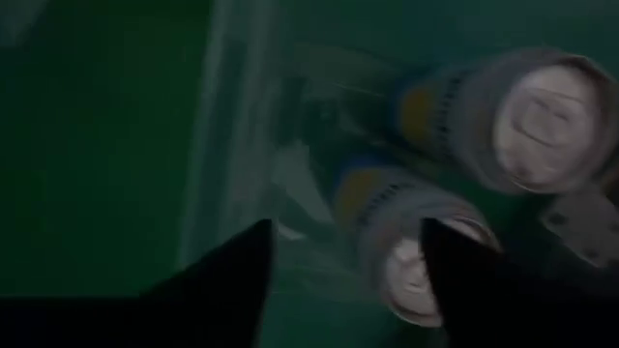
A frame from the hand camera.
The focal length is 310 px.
hey which is further back, pixel (568, 170) or pixel (119, 76)
pixel (119, 76)
What's the range from the camera to pixel (577, 127)? In inches, please.
5.0
How far off is pixel (70, 180) from whoever took this picture? In inches, please.
9.1
What distance separates pixel (233, 86) from the camera? In inches, please.
8.9
Can you tell how far pixel (286, 90) is from the camera? In inches, please.
9.0
Distance of pixel (338, 19) from the lens? In inches, please.
8.7
